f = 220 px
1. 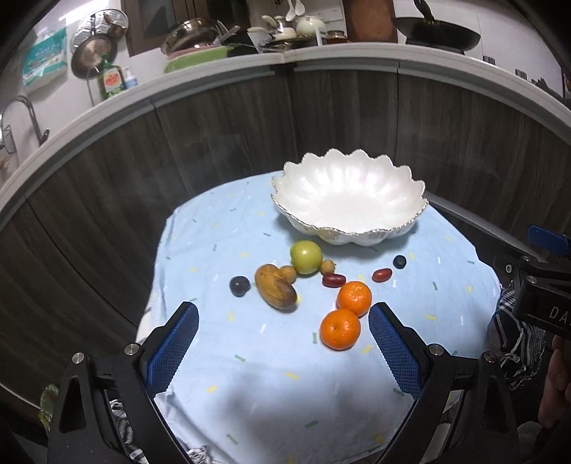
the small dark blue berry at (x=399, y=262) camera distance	11.7in
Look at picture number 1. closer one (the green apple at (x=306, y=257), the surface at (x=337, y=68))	The green apple at (x=306, y=257)
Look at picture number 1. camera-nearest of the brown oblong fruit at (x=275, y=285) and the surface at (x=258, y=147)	The brown oblong fruit at (x=275, y=285)
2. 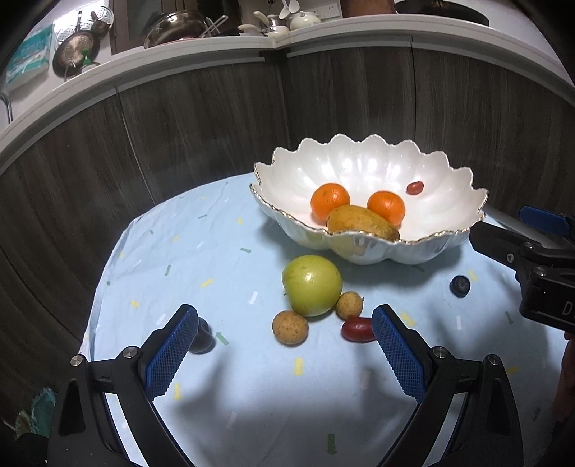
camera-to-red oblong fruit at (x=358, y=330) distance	5.7in
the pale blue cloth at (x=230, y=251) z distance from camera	9.9in
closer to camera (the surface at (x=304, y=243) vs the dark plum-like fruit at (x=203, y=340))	The dark plum-like fruit at (x=203, y=340)
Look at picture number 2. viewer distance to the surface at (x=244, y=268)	9.1in
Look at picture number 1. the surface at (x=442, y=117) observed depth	13.7in
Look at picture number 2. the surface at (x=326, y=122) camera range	20.6in
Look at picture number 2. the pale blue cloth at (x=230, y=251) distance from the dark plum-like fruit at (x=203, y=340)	4.7in
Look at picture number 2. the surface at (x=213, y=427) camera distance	4.2in
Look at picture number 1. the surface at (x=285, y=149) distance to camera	29.8in
